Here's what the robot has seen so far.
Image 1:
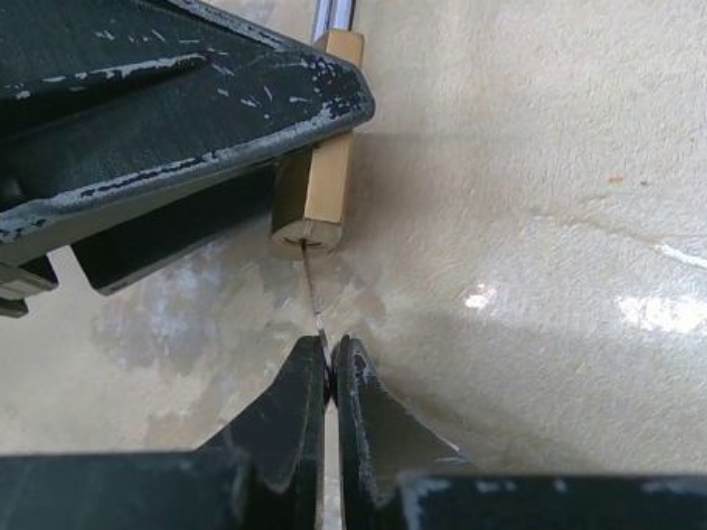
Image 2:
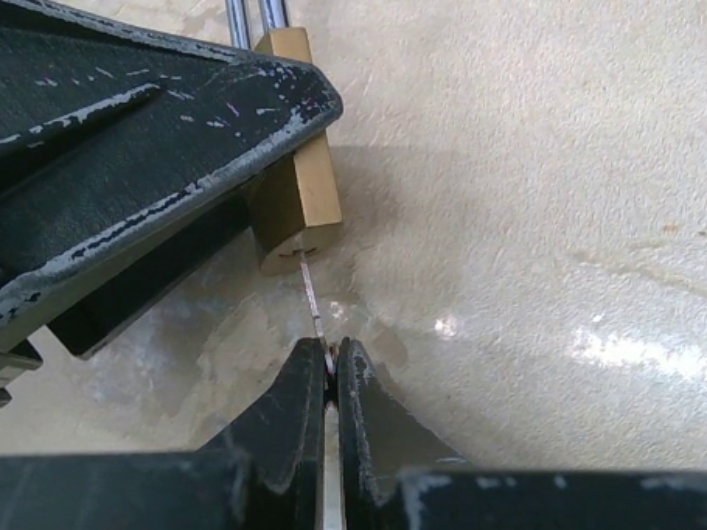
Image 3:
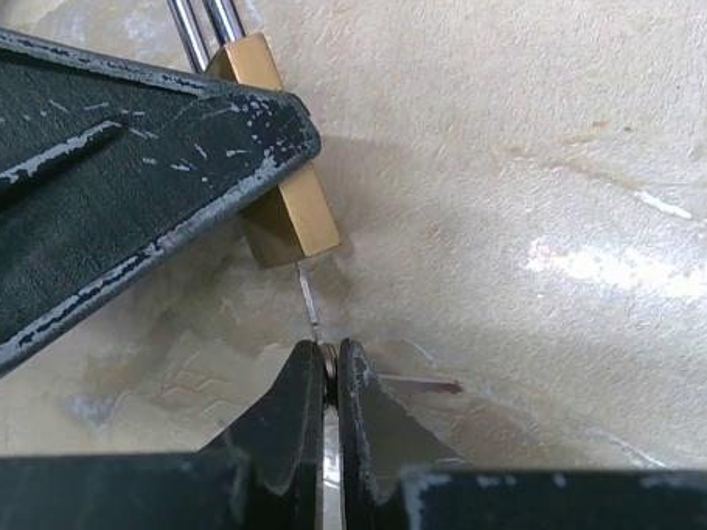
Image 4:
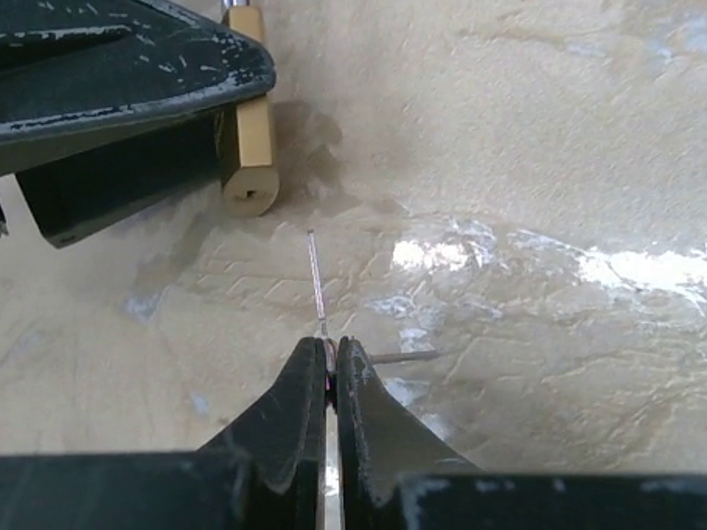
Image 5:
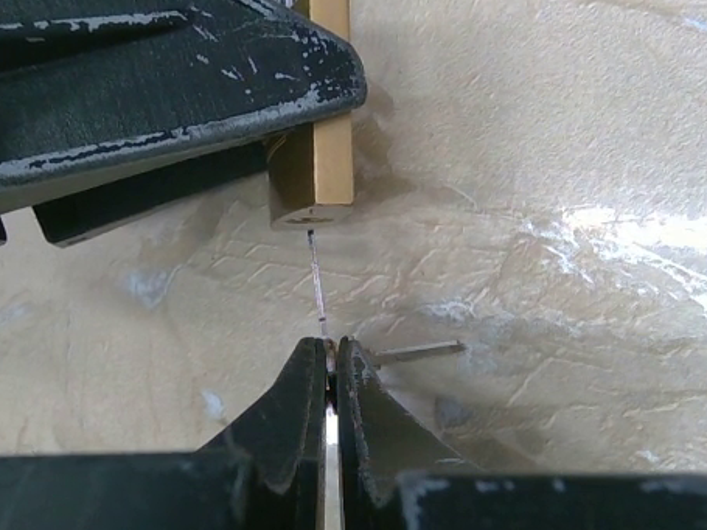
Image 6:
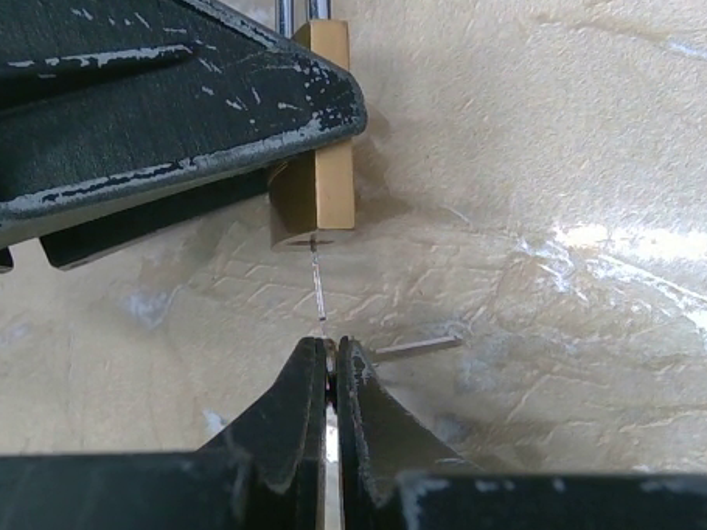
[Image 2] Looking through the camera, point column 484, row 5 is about 179 millimetres away.
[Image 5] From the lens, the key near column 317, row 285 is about 180 millimetres away.
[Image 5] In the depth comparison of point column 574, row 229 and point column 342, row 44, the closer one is point column 342, row 44.
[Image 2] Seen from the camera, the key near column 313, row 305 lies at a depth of 171 millimetres.
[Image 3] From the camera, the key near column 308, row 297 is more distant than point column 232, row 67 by 49 millimetres.
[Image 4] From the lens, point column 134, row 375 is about 231 millimetres away.
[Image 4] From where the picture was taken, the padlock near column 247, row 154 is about 157 millimetres away.
